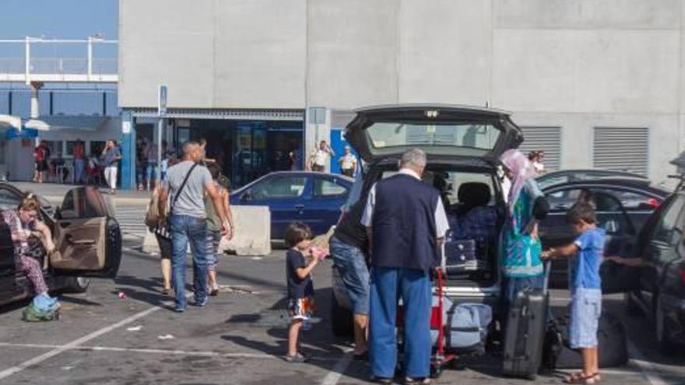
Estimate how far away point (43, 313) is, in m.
11.281
